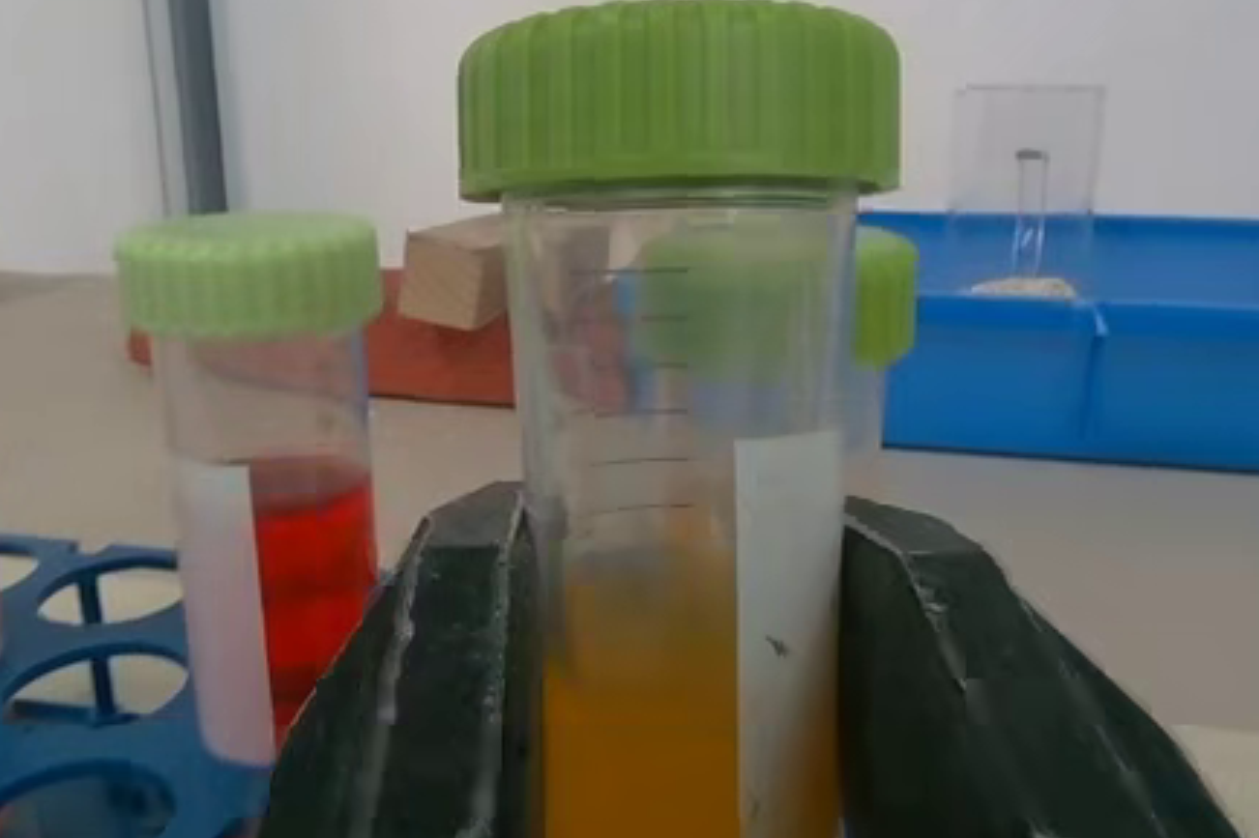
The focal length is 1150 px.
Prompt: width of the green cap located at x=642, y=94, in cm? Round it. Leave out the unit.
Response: 1

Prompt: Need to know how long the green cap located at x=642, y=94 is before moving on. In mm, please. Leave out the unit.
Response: 31

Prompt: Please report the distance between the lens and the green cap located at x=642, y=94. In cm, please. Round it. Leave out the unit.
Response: 7

